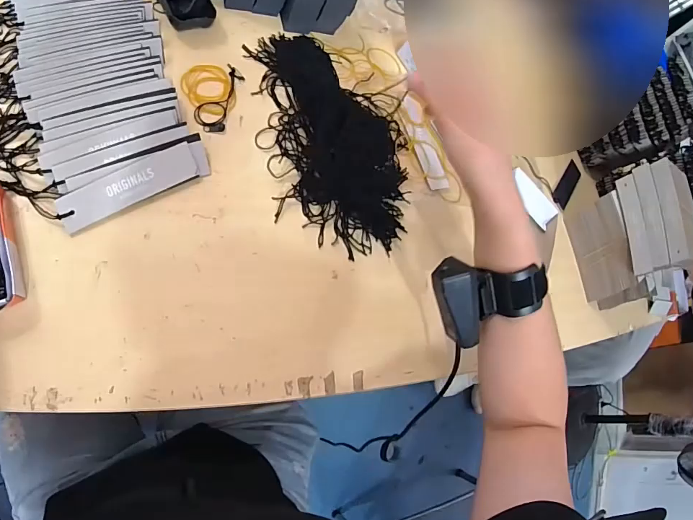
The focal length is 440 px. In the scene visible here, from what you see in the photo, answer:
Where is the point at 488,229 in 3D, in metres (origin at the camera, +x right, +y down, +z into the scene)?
(0.110, -0.023, 0.326)

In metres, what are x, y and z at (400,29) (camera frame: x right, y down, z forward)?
(0.097, -0.307, 0.552)

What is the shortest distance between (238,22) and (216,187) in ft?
0.696

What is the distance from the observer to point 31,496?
1.159 feet

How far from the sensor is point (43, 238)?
29.7 centimetres

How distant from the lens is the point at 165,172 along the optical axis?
1.145ft

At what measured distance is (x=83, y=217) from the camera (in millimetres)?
311

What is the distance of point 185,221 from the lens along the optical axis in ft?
1.177

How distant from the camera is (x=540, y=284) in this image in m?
0.327

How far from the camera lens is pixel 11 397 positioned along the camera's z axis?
0.258 m

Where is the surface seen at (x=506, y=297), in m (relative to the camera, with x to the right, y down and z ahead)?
(0.129, 0.027, 0.334)

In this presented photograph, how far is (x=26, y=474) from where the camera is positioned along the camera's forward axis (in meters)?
0.359

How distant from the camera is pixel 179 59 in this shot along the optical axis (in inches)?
15.52
